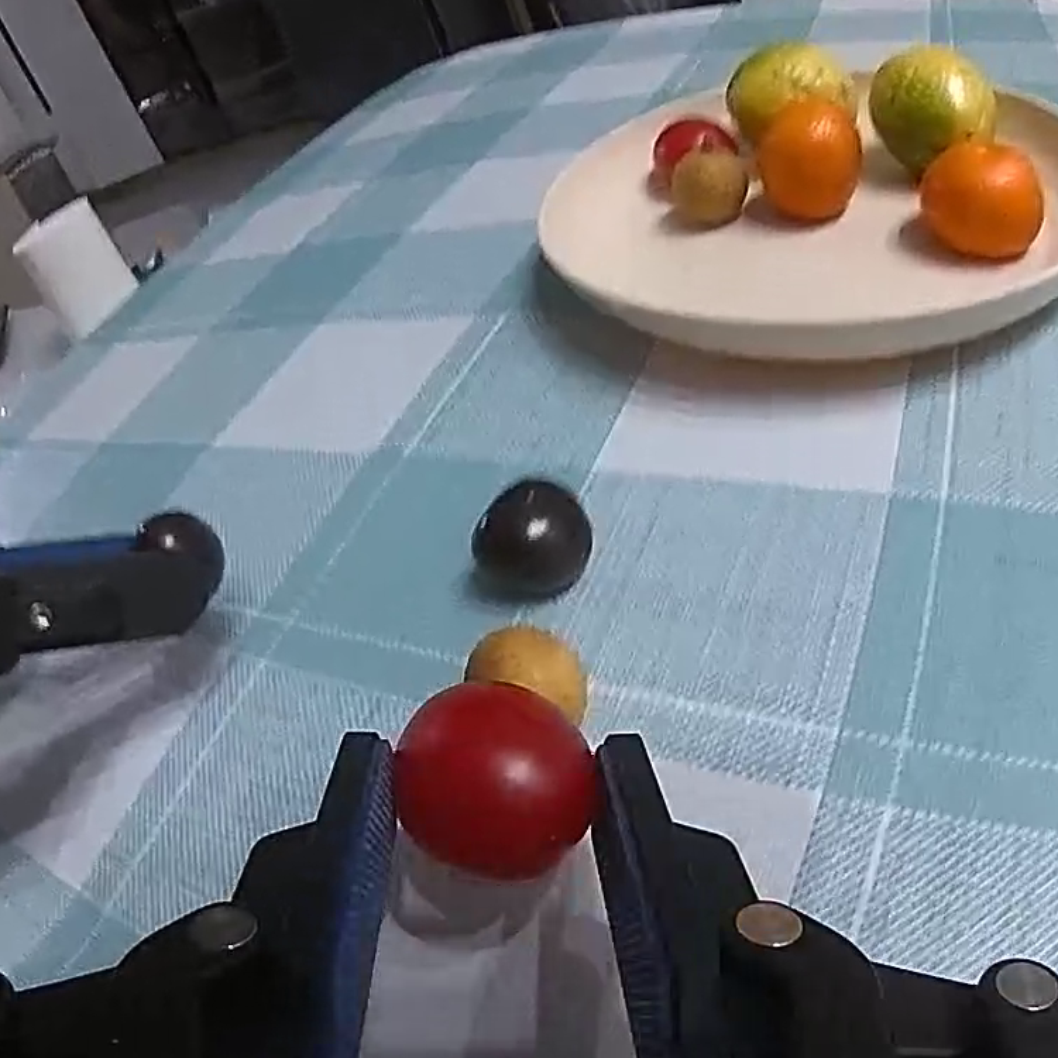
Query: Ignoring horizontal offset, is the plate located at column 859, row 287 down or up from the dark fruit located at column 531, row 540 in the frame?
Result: Up.
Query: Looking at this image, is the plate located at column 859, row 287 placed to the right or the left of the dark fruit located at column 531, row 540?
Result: Right.
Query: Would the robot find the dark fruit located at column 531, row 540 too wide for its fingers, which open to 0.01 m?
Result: Yes.
